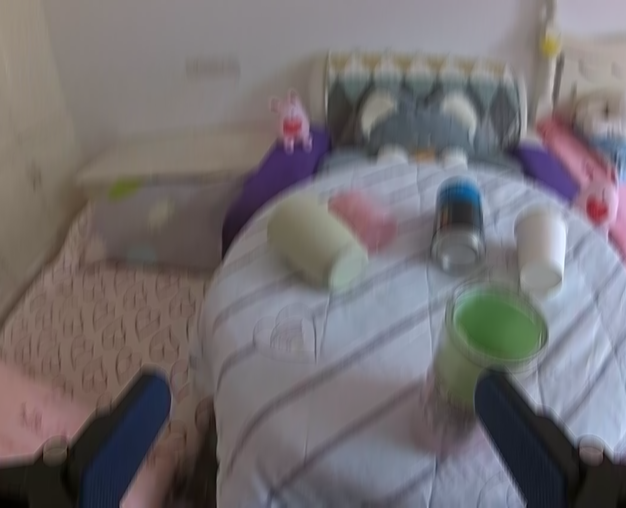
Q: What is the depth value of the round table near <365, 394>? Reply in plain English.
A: Estimated at 30.5 cm.
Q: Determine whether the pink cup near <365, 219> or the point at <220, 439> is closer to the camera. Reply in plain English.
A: The point at <220, 439> sits closer.
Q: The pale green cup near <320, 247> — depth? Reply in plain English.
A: Estimated at 38.6 cm.
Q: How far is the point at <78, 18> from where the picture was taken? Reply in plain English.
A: It's 126.2 cm away.
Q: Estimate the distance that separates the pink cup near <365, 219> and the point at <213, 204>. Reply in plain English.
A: They're about 78.0 cm apart.
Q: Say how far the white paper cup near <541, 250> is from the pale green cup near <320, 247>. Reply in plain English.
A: 24.8 cm or so.
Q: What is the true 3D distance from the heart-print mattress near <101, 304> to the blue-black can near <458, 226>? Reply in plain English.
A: It comes to 107.4 cm.
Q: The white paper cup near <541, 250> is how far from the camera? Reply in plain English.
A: Approximately 35.4 cm.
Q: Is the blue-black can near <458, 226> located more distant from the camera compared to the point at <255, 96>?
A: No
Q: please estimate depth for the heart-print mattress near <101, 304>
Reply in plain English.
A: Close to 103.4 cm.
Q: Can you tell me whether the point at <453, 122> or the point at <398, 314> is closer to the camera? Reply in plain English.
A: Pretty sure it's the point at <398, 314>.
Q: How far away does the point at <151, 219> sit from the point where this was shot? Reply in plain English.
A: Its depth is about 113.2 cm.
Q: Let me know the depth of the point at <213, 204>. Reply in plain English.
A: It's about 110.7 cm away.
